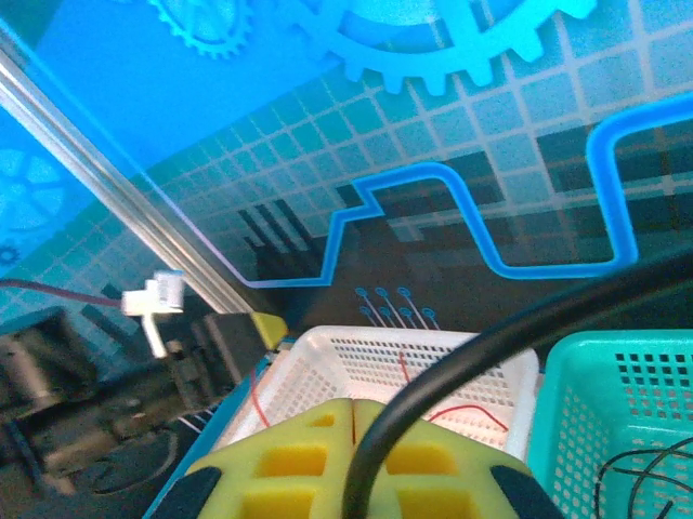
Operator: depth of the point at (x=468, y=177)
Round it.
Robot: 37 centimetres.
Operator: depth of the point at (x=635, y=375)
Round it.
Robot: 37 centimetres.
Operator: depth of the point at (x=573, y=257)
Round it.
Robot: 38 centimetres.
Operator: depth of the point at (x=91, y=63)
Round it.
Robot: 51 centimetres.
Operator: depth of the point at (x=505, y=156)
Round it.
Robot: 34 centimetres.
